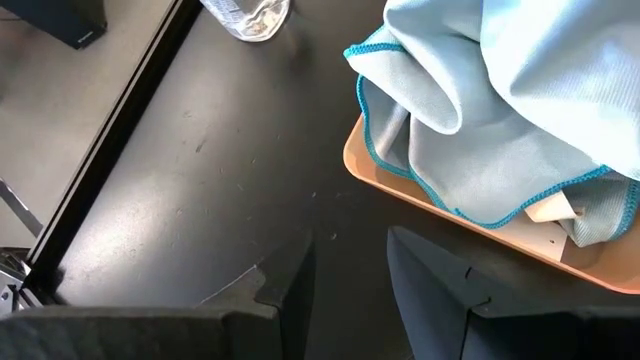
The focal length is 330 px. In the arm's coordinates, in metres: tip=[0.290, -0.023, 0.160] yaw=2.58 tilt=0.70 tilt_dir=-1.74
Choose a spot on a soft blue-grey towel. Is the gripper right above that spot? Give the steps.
Soft blue-grey towel: at (474, 130)
Where the gripper would land: (399, 261)
Error right in the image ≈ 0.055 m
Error up in the image ≈ 0.069 m
Image right, in the arm's axes = (cos(yaw), sin(yaw)) = (cos(2.58), sin(2.58)) = (-0.846, 0.533)
Image up, in the arm's axes = (-sin(yaw), cos(yaw)) = (-0.533, -0.846)
Move = error right × image right + error up × image up = 0.055 × (-0.846, 0.533) + 0.069 × (-0.533, -0.846) = (-0.083, -0.029) m
New position = tip + move = (0.290, -0.023) + (-0.083, -0.029) = (0.207, -0.052) m
Distance to move = √((-0.083)² + (-0.029)²) = 0.088 m
Lined up (within 0.02 m)? 0.088 ≥ 0.02, so no
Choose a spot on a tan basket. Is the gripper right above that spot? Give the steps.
Tan basket: at (603, 263)
Where the gripper would land: (399, 261)
Error right in the image ≈ 0.118 m
Error up in the image ≈ -0.005 m
Image right, in the arm's axes = (cos(yaw), sin(yaw)) = (cos(2.58), sin(2.58)) = (-0.846, 0.533)
Image up, in the arm's axes = (-sin(yaw), cos(yaw)) = (-0.533, -0.846)
Move = error right × image right + error up × image up = 0.118 × (-0.846, 0.533) + (-0.005) × (-0.533, -0.846) = (-0.097, 0.067) m
New position = tip + move = (0.290, -0.023) + (-0.097, 0.067) = (0.193, 0.044) m
Distance to move = √((-0.097)² + 0.067²) = 0.118 m
Lined up (within 0.02 m)? 0.118 ≥ 0.02, so no
